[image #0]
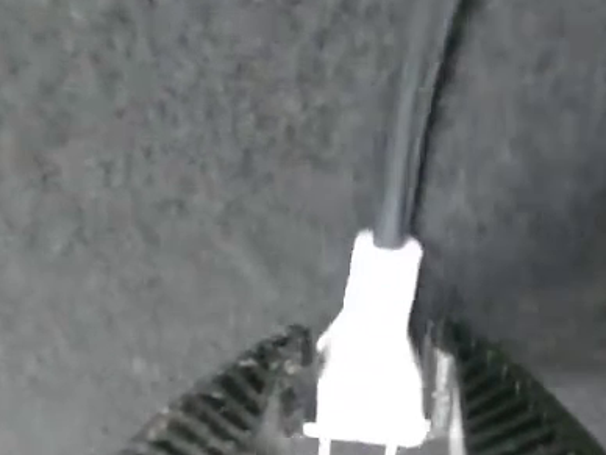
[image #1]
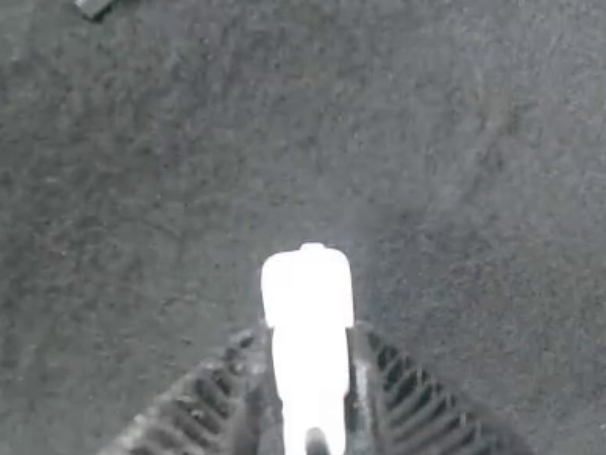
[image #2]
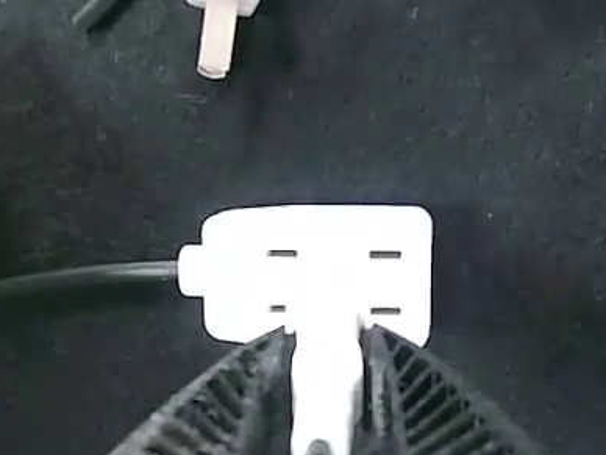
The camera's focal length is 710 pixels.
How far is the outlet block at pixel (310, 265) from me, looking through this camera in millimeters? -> approx. 146 millimeters
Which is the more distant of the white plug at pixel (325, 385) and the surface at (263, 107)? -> the surface at (263, 107)
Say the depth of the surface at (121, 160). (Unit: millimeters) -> approx. 172 millimeters
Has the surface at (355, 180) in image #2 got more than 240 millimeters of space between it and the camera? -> no
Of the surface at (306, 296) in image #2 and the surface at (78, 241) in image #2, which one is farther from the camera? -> the surface at (78, 241) in image #2
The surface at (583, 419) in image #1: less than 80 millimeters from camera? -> no
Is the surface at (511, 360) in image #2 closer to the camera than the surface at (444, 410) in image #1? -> no
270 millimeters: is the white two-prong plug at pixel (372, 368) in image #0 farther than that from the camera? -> no
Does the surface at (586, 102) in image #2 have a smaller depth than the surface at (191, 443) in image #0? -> no
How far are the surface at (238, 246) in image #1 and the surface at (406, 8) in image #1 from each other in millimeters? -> approx. 60 millimeters
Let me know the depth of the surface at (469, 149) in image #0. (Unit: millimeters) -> approx. 94 millimeters
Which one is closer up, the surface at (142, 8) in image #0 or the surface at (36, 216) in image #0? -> the surface at (142, 8) in image #0
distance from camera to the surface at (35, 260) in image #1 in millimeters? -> approx. 151 millimeters
